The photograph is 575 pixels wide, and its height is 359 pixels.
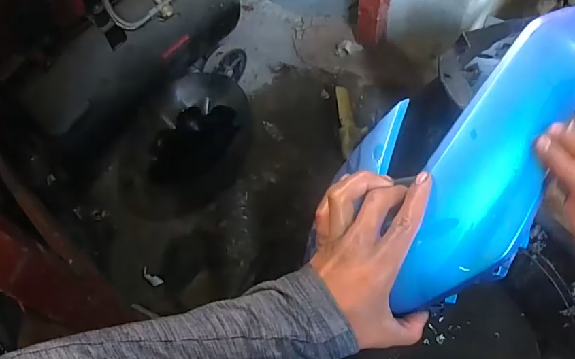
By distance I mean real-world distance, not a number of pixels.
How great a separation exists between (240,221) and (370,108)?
38.9 cm

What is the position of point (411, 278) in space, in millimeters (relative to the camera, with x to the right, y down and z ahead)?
(93, 77, 306)

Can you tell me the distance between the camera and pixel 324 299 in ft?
0.93

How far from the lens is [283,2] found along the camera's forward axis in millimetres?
1036

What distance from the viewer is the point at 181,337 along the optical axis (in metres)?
0.25

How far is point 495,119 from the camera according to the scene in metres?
0.29

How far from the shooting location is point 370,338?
28.5 cm

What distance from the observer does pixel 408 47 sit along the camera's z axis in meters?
0.86

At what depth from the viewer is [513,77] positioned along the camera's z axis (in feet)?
0.94

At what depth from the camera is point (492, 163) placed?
0.29m

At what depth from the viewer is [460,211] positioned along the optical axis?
0.959 ft

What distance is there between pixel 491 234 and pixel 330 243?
121 mm

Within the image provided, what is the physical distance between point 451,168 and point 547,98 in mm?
97

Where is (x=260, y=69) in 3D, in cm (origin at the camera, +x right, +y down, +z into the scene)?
(-7.4, -25.5, 97.1)

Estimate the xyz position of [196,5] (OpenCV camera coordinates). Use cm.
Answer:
(-19.9, -33.1, 76.7)
